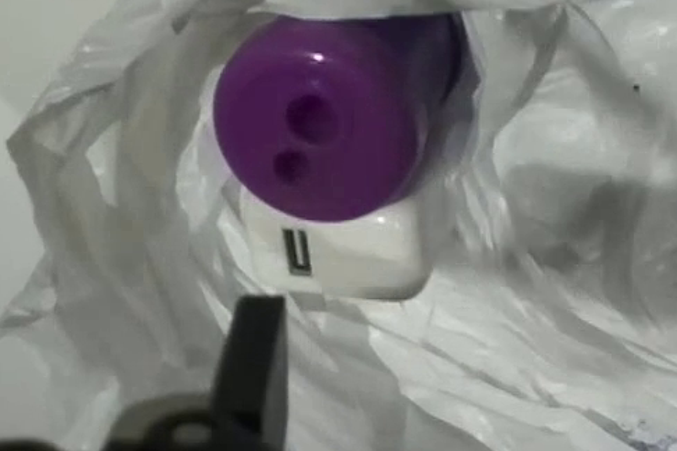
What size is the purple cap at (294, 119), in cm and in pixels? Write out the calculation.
Real size: about 4.7 cm
Edges: (213, 120), (433, 118)
Size in the image = sqrt((433 - 213)^2 + (120 - 118)^2) = 220 px
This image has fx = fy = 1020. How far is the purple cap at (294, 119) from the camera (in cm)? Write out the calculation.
Distance from the camera = focal length * real size / size in the image = 1020 * 4.7 / 220 = 21.8 cm
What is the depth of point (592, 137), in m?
0.25
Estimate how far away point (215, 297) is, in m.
0.28
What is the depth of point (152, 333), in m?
0.25
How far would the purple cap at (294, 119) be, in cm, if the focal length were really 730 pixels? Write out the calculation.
Distance from the camera = focal length * real size / size in the image = 730 * 4.7 / 220 = 15.6 cm
